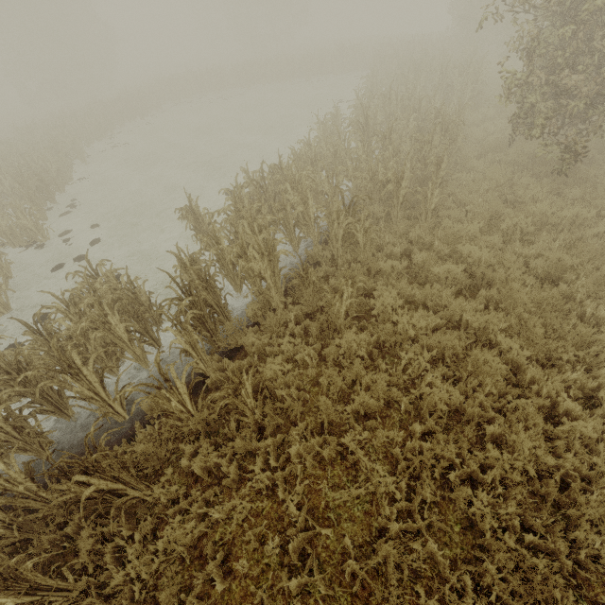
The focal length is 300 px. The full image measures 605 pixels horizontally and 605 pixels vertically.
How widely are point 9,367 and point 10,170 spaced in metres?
14.3

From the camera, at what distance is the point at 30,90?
30.6 metres

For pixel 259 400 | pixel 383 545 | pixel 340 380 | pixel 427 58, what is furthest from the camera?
pixel 427 58

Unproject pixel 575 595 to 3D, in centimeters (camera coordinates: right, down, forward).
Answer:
(278, 298, 308)

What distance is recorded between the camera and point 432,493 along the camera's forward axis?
3.86 metres

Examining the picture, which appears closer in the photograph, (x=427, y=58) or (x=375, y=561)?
(x=375, y=561)

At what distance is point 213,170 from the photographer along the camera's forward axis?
15227 millimetres

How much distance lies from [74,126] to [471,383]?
1128 inches

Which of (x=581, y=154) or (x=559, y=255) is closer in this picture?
(x=559, y=255)

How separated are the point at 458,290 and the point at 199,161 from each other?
1548 cm

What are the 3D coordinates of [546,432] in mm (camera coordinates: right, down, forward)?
(3313, 1762, 4102)

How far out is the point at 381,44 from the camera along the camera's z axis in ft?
81.6

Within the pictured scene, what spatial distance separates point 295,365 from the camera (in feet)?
18.2

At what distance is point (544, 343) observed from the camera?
4.77 m

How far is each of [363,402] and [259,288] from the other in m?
2.94

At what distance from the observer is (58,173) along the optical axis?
14328mm

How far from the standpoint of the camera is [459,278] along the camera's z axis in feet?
20.1

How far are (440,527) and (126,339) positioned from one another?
5.62 m

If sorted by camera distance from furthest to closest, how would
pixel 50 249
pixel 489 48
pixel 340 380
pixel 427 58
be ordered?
pixel 489 48, pixel 427 58, pixel 50 249, pixel 340 380

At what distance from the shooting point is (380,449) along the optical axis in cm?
433

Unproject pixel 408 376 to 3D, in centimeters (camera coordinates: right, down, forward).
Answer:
(178, 124, 505)

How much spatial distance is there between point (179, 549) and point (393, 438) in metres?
3.12

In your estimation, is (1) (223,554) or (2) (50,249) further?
(2) (50,249)
